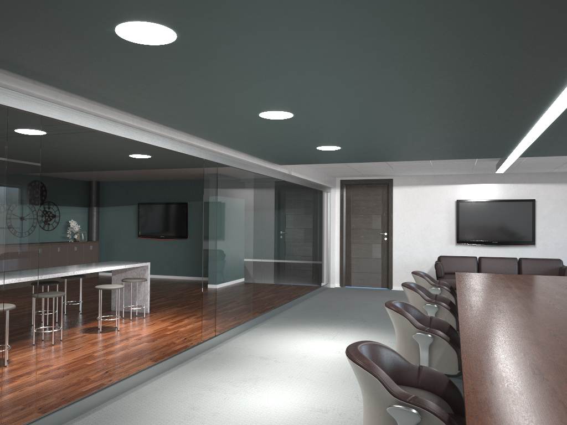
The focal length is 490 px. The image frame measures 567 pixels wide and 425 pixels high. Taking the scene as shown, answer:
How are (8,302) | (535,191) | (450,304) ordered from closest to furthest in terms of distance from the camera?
(8,302) < (450,304) < (535,191)

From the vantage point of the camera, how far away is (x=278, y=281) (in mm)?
6858

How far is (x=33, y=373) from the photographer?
9.38ft

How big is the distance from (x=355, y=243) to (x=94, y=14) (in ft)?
27.3

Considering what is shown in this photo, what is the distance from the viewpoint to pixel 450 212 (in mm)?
9150

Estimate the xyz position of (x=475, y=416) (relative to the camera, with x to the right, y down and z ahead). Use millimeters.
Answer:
(546, 580, 1393)

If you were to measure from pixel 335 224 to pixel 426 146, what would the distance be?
5036mm

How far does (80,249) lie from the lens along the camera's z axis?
1080 centimetres

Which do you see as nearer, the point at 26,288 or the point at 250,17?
the point at 250,17

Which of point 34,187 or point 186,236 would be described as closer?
point 34,187

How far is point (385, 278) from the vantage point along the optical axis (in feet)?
31.3

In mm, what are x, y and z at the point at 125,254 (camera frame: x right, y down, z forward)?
(-3686, 988, 11451)

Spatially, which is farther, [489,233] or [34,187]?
[489,233]

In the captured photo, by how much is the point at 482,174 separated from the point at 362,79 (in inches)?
279

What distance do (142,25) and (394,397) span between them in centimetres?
169

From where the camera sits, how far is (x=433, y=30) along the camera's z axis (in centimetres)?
197

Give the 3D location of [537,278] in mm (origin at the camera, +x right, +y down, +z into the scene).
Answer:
(2628, 685, 5082)

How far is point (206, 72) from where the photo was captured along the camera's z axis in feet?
8.37

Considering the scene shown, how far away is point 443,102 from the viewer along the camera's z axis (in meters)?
3.13

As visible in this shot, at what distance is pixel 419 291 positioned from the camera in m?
3.95

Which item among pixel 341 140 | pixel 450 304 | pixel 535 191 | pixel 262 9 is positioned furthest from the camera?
pixel 535 191

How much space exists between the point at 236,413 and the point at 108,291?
630 centimetres

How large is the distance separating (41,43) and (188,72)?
2.28 feet
